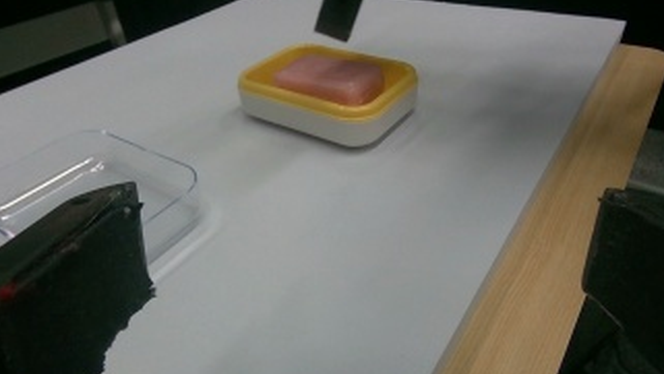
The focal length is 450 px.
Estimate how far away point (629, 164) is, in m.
0.323
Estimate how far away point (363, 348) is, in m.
0.204
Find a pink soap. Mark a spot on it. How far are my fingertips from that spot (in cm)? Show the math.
Where the fingertips would meet: at (361, 216), depth ≈ 11.4 cm
Pink soap: at (336, 79), depth ≈ 33.5 cm
Ahead = object depth - fingertip depth = 33.5 - 11.4 = 22.1 cm
Right of the fingertips ≈ 0.0 cm
Down from the fingertips ≈ -8.7 cm
Distance = sqrt(ahead^2 + right^2 + down^2) = sqrt(22.1^2 + 0.0^2 + (-8.7)^2) = 23.8 cm
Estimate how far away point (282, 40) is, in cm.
53.1
